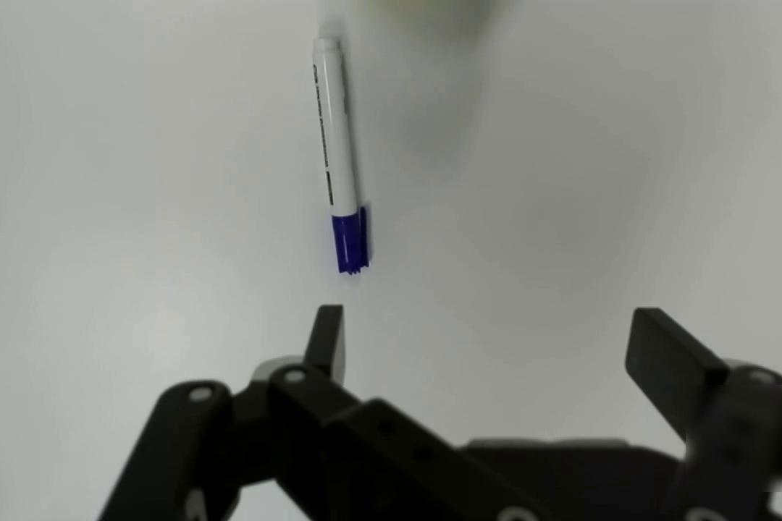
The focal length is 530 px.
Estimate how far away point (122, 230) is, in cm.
31.8
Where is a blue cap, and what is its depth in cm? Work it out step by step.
Position in the image: (350, 226)
Endpoints: (349, 216), (356, 272)
Apparent size = √((356 - 349)² + (272 - 216)²) = 56 px
Actual size ≈ 3.5 cm
Depth = focal length × actual size / apparent size = 530 × 3.5 / 56 = 33.1 cm
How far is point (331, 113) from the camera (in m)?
0.286
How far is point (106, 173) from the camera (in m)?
0.304
